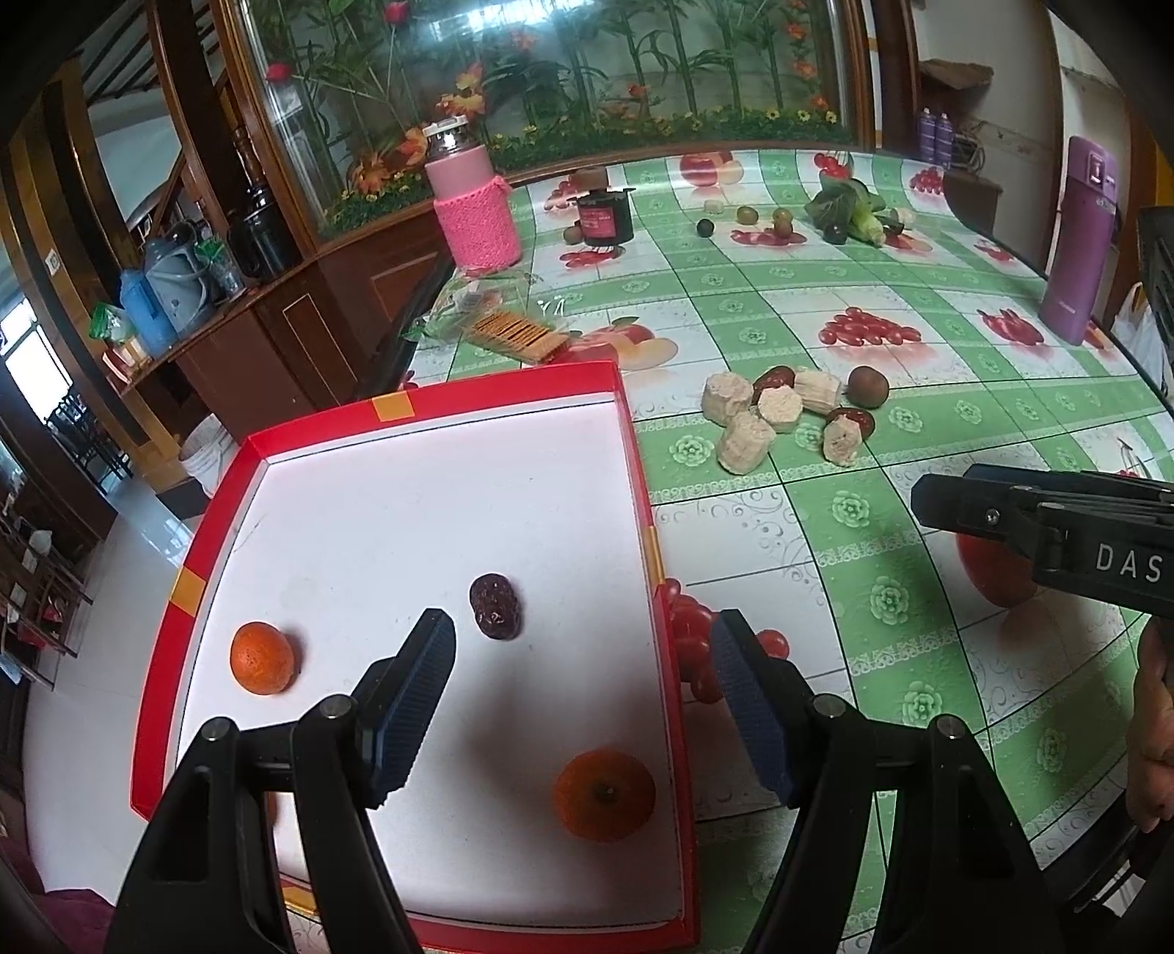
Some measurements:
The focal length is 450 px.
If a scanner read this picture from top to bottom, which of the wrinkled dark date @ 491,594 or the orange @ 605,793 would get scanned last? The orange
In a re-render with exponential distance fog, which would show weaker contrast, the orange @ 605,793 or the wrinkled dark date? The wrinkled dark date
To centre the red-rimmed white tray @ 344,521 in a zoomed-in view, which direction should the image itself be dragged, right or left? Right
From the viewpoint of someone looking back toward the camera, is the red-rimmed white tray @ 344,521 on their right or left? Right
